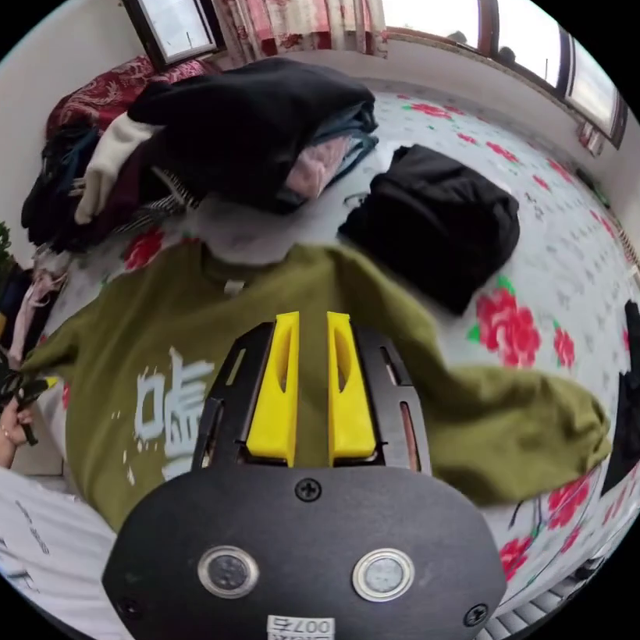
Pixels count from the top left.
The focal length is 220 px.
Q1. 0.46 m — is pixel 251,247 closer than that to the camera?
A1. Yes

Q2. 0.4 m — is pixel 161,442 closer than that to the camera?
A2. Yes

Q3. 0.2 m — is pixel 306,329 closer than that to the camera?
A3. No

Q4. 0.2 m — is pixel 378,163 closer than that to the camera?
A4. No

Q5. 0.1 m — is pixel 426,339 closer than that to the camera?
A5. No

